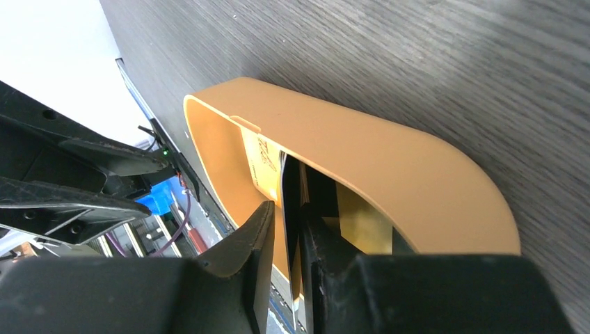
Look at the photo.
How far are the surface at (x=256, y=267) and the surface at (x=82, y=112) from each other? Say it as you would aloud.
Eighty-four centimetres
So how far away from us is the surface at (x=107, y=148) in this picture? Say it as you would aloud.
Twenty centimetres
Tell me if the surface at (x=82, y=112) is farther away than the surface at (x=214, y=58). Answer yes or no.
Yes
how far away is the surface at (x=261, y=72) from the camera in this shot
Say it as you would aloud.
Eighteen centimetres
